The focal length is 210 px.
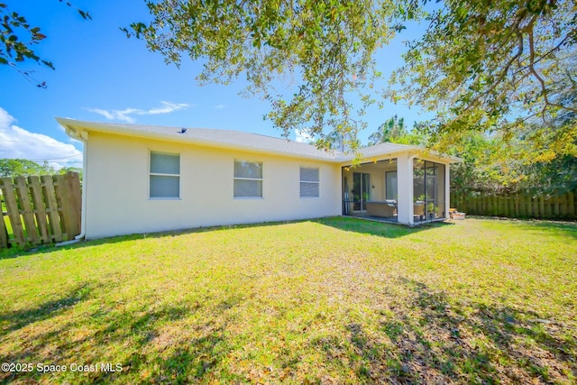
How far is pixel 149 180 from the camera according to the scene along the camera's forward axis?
6.59 meters

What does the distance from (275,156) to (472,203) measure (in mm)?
11563

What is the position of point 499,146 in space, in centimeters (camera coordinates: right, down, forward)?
(552, -120, 559)

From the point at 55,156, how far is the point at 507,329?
153 ft

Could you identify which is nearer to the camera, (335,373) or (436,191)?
(335,373)

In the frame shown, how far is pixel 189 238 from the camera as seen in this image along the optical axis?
5887 mm

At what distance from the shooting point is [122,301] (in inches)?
106

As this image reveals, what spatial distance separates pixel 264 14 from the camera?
2801mm

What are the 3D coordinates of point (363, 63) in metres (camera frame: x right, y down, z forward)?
(1.49, -2.56, 4.25)

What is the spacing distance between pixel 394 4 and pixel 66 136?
8391mm

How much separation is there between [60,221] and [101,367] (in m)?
5.83

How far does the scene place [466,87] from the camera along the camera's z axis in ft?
13.9

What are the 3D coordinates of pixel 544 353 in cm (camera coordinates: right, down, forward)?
(225, 142, 188)

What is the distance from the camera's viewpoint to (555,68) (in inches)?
166

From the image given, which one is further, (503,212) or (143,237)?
(503,212)

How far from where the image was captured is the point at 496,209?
1128cm

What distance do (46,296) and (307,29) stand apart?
16.6 feet

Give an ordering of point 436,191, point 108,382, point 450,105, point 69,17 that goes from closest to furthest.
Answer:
1. point 108,382
2. point 69,17
3. point 450,105
4. point 436,191

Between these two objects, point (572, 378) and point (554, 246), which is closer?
point (572, 378)

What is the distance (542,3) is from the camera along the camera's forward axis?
2.05 m

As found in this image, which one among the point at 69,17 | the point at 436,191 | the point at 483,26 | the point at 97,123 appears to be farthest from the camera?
the point at 436,191

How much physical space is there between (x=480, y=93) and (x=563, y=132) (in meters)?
3.08

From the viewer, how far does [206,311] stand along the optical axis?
2.49 meters
